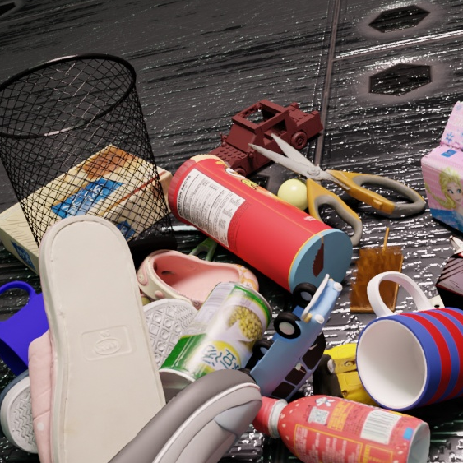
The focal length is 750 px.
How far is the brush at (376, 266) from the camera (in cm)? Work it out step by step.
Opposite edges: (387, 227), (372, 312)
True size across the line of sight ≈ 8.9 cm
Size in pixels = √((387 − 372)² + (312 − 227)²) = 86 px
Depth = focal length × true size ÷ size in pixels = 750 × 8.9 ÷ 86 = 77.6 cm
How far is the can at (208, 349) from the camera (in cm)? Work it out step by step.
Opposite edges: (245, 286), (166, 401)
True size across the line of sight ≈ 13.2 cm
Size in pixels = √((245 − 166)² + (401 − 286)²) = 140 px
Depth = focal length × true size ÷ size in pixels = 750 × 13.2 ÷ 140 = 70.7 cm
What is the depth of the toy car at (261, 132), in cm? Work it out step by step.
Opposite edges: (221, 158), (317, 111)
True size across the line of sight ≈ 14.1 cm
Size in pixels = √((317 − 221)² + (158 − 111)²) = 107 px
Depth = focal length × true size ÷ size in pixels = 750 × 14.1 ÷ 107 = 98.8 cm
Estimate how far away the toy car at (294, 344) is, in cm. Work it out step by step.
Opposite edges: (340, 282), (261, 394)
True size across the line of sight ≈ 11.7 cm
Size in pixels = √((340 − 261)² + (394 − 282)²) = 137 px
Depth = focal length × true size ÷ size in pixels = 750 × 11.7 ÷ 137 = 64.1 cm
